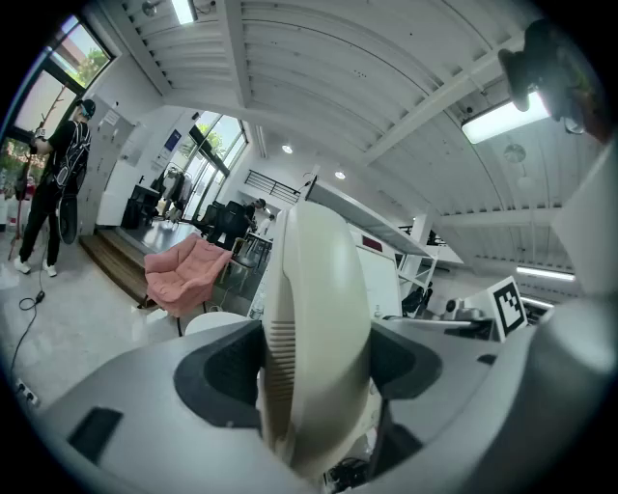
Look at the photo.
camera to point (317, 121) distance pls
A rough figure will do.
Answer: 1.6 metres.
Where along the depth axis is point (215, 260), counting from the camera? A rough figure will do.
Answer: 1.5 metres.
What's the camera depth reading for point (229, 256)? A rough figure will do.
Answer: 1.5 metres.
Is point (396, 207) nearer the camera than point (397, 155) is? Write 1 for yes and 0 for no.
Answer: 0
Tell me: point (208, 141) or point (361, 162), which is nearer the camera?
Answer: Point (361, 162).
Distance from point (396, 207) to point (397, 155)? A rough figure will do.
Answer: 6.6 metres.
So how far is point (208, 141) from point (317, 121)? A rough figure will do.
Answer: 4.2 metres.
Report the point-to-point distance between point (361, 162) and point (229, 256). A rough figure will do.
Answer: 2.1 metres.
